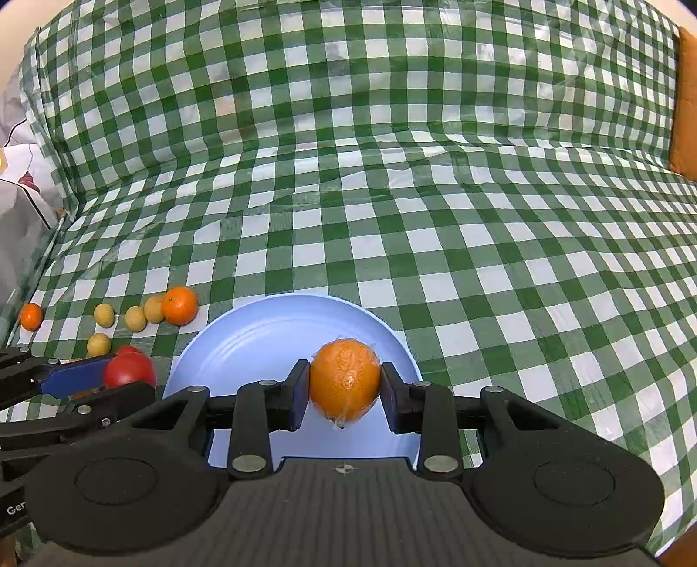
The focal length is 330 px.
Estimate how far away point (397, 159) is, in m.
0.424
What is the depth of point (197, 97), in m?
0.408
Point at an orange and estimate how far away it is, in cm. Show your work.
Position in the image: (344, 370)
Endpoints: (344, 339), (344, 421)
Apparent span = 421 - 339 = 82 px
Physical span ~ 3.4 cm
Distance from the camera = focal length * physical span / apparent span = 330 * 3.4 / 82 = 13.7 cm
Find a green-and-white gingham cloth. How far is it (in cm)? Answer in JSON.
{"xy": [456, 168], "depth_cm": 40.9}
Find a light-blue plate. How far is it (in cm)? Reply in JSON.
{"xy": [255, 341], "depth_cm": 27.1}
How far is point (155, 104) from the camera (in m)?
0.398
